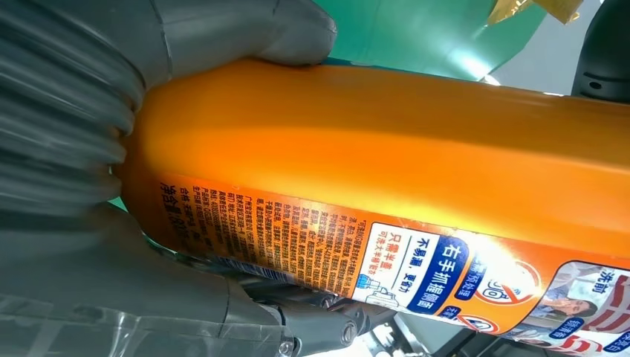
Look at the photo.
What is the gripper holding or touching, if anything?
An orange bottle.

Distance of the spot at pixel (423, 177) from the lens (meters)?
0.081 m

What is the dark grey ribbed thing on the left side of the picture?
It looks like part of the robot's gripper, with ridged grey padding.

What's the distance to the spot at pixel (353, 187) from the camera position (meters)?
0.084 m

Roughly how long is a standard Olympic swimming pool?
About 50 metres.

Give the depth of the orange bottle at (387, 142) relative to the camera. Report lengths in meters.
0.082 m

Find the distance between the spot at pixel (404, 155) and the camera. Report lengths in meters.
0.081 m

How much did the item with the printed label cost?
Can't tell from the photo.

